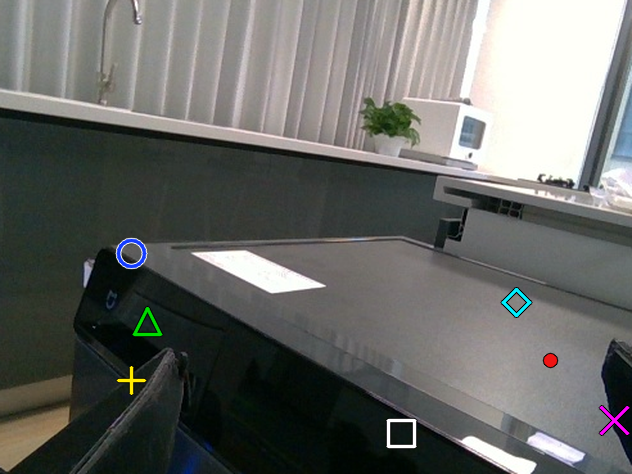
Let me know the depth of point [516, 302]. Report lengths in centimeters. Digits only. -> 64.0
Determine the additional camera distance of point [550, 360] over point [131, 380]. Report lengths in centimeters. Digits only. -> 35.3
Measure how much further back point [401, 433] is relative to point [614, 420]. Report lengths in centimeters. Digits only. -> 18.3
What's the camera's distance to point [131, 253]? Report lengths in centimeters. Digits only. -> 48.2
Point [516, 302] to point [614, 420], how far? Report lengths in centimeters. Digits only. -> 58.3
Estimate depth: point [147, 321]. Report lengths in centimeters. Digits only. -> 43.7
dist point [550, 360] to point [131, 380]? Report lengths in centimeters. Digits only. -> 43.5
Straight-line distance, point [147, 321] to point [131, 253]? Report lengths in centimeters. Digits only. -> 7.7
